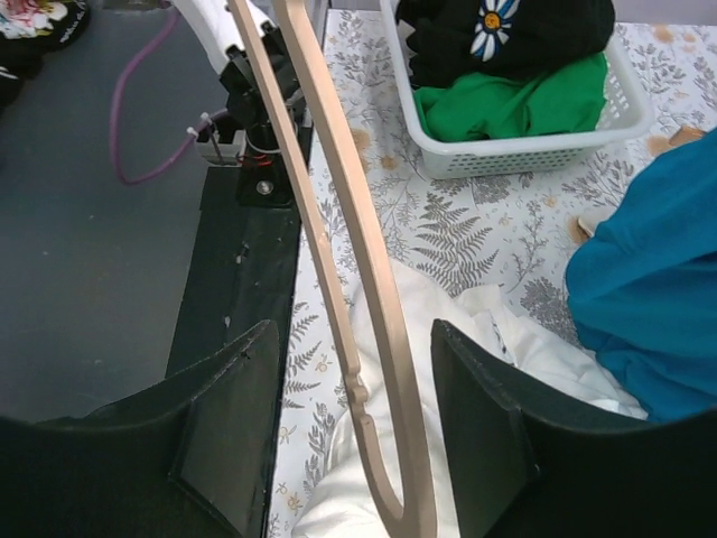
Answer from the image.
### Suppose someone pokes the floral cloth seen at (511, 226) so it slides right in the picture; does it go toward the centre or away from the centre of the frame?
away from the centre

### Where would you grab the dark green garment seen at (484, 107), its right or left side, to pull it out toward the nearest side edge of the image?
right

